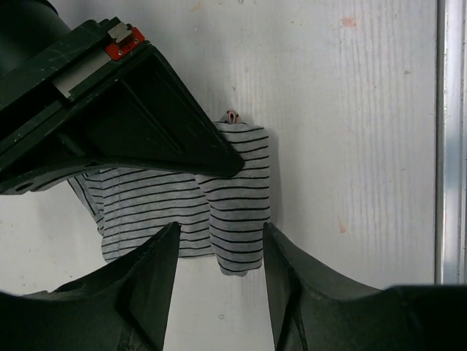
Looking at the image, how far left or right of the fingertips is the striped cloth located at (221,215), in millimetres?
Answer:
2 mm left
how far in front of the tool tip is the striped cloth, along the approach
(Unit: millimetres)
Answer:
22 mm
